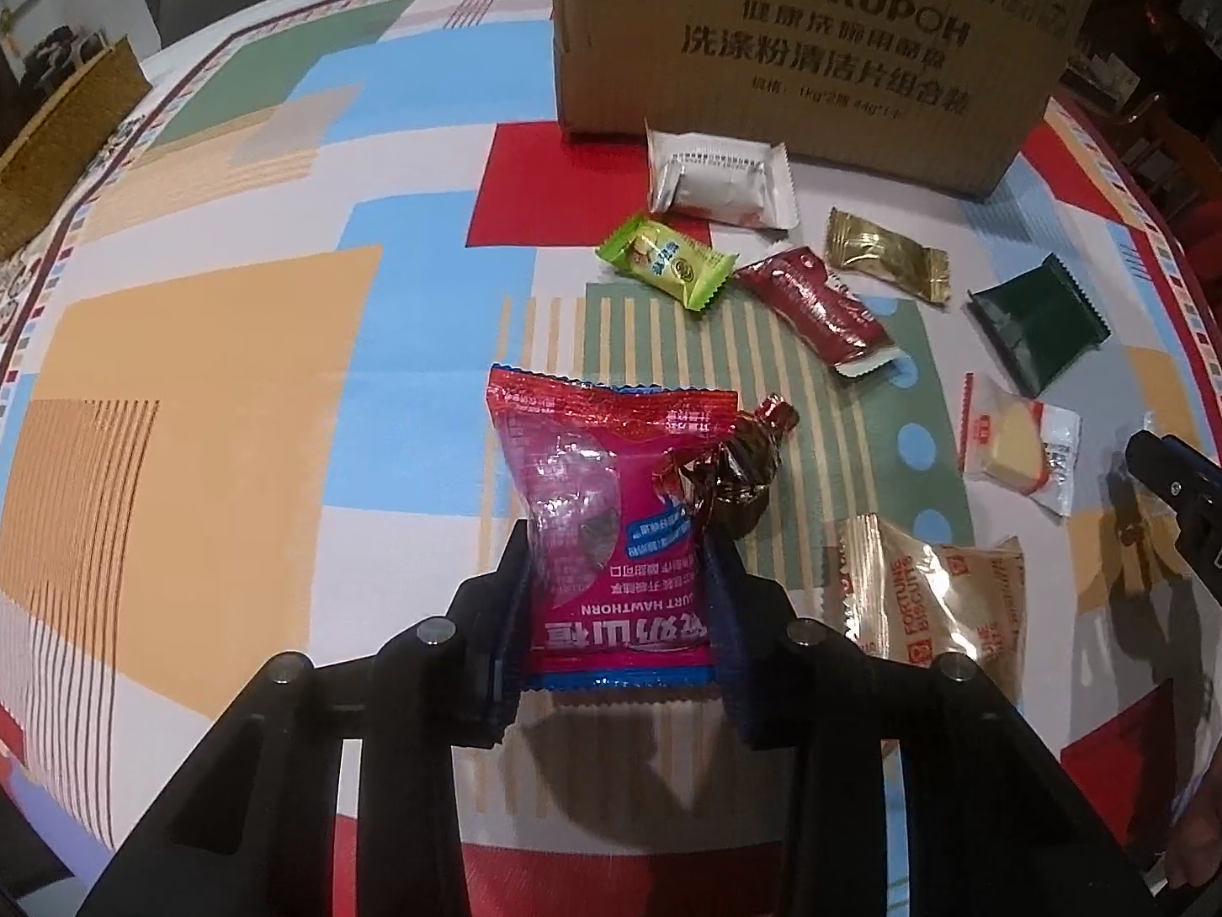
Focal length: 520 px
Suppose a depth sensor's output is colored so far things are bright and near things are dark. Which of the dark red packet at (820, 312) or the pink-red hawthorn snack packet at (610, 506) shows up brighter?
Answer:
the dark red packet
If you kept only the pixel columns with index below width / 2, would the gold candy at (888, 253) still be visible?
Answer:
no
If the fortune biscuit packet at (930, 599) were perfectly sharp in this shot, would any blur on the white packet at (719, 178) come from it being behind the focus or in front of the focus?
Answer:
behind the focus
If a tracker's offset is estimated x minus true x (rightward positive), and it put the estimate on the green candy at (669, 258) when the truth was the fortune biscuit packet at (930, 599), is the offset positive or negative?
Answer:
negative
Pulled directly away from the camera, would the green candy at (669, 258) lead the way ahead of the fortune biscuit packet at (930, 599)?
Answer:
yes
If the camera panned left, would the brown cardboard box at (804, 1)'s distance from the centre of the view grow?
Answer:
yes
